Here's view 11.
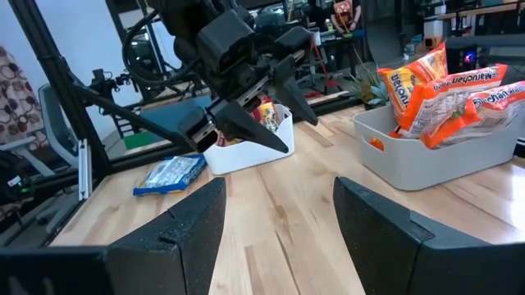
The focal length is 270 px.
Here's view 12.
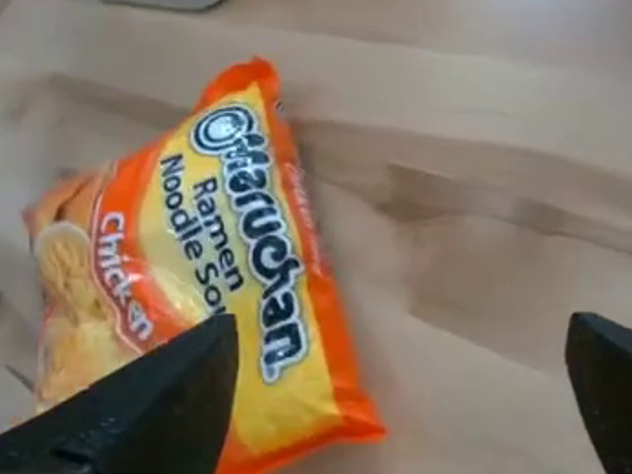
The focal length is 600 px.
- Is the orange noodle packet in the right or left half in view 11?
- right
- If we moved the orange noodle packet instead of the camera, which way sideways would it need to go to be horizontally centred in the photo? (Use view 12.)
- right
